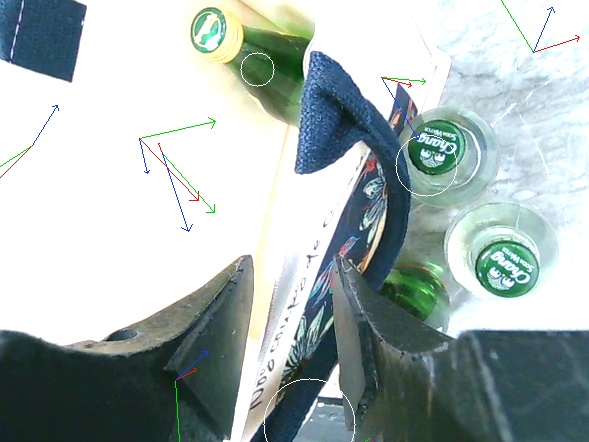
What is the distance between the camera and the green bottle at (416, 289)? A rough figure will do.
28 cm
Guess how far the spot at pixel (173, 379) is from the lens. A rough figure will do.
6 cm
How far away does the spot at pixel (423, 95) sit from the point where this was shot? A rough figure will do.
32 cm
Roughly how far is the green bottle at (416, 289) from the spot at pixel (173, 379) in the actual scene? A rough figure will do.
24 cm
